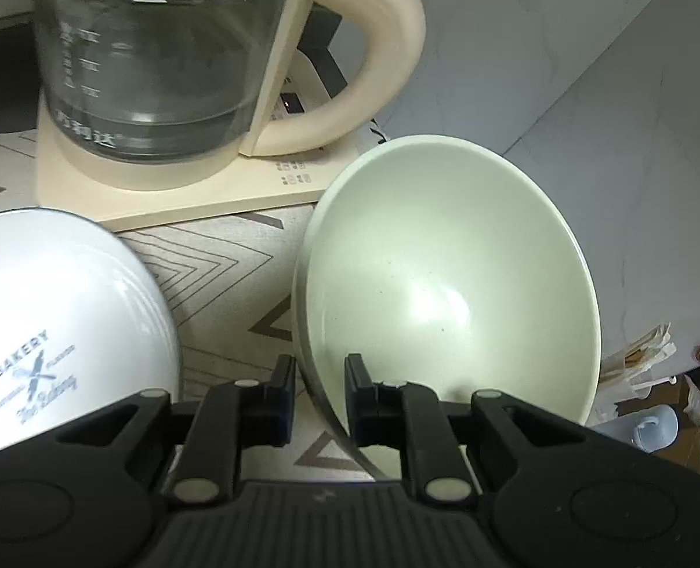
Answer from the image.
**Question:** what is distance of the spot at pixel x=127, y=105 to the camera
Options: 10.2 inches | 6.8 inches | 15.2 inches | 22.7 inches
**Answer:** 6.8 inches

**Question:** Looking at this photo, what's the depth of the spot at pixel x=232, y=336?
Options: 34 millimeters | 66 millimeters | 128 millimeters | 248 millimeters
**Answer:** 248 millimeters

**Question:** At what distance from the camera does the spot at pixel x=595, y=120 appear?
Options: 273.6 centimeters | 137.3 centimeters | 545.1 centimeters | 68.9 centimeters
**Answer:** 68.9 centimeters

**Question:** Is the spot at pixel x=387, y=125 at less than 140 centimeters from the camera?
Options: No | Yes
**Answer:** Yes

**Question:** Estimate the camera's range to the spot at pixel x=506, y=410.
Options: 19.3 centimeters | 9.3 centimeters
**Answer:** 9.3 centimeters

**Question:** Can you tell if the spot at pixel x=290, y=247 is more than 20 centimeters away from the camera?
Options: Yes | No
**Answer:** Yes

